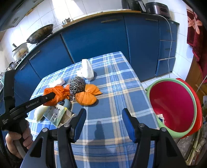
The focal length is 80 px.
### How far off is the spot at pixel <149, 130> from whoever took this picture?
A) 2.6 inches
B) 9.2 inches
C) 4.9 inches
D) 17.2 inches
A

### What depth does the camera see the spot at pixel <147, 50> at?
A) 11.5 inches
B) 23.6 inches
B

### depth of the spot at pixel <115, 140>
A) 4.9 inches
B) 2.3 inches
A

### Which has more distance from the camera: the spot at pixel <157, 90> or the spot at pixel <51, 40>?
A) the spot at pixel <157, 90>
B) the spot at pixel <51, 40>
B

